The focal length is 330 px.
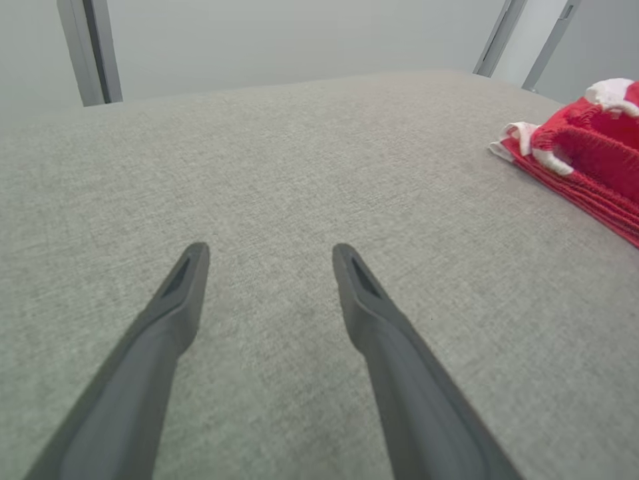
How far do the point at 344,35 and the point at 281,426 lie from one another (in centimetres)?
75.5

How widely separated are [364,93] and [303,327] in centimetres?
26.0

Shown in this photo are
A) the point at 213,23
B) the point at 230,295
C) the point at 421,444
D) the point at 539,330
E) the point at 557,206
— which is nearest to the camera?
the point at 421,444

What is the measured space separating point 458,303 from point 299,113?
7.03 inches

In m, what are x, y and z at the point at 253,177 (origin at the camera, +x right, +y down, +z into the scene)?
(-0.036, -0.034, 0.175)

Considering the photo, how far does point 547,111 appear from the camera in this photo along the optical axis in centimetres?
37.5

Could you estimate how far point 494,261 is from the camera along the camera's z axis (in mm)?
165

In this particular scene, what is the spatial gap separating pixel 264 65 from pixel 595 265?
60.9 cm

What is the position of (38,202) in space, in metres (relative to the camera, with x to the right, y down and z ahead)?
(-0.130, -0.017, 0.135)

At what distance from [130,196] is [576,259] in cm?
23.1

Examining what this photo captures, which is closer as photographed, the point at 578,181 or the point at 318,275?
the point at 318,275

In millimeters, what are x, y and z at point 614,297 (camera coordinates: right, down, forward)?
(144, 28, 170)

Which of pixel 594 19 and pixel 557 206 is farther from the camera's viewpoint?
pixel 594 19

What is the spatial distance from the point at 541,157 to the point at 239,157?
195mm

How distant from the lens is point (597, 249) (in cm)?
19.4

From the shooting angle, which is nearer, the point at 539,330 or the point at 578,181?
the point at 539,330

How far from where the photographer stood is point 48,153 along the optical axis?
16.3 cm

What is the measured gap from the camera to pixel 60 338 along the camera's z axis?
0.095 metres

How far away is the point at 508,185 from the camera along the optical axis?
222mm

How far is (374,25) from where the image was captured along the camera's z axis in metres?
0.697

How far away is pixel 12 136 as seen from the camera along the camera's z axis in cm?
17.0

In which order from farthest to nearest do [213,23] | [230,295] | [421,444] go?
1. [213,23]
2. [230,295]
3. [421,444]

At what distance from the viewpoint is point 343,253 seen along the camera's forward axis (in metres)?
0.100
